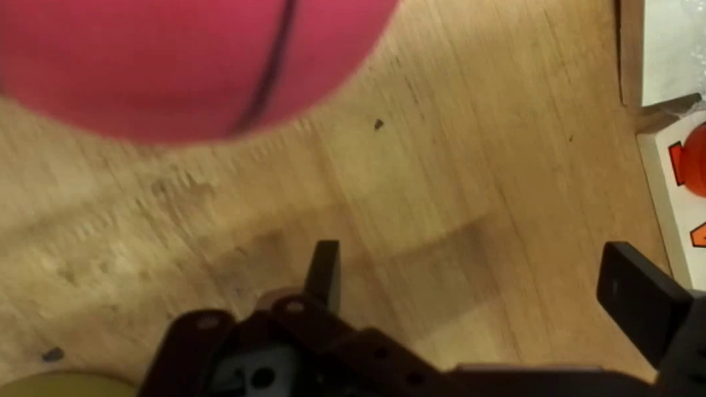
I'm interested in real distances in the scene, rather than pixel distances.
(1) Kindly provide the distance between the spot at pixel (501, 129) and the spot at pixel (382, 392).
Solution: ~0.15 metres
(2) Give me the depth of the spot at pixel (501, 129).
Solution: ~0.21 metres
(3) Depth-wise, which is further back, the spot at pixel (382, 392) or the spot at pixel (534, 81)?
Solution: The spot at pixel (534, 81)
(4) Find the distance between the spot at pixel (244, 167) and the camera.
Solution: ~0.18 metres
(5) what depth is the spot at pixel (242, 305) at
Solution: ~0.19 metres
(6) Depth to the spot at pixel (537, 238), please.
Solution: ~0.22 metres
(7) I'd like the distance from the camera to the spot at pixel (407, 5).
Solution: ~0.19 metres
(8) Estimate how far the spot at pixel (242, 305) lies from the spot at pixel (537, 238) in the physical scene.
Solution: ~0.13 metres
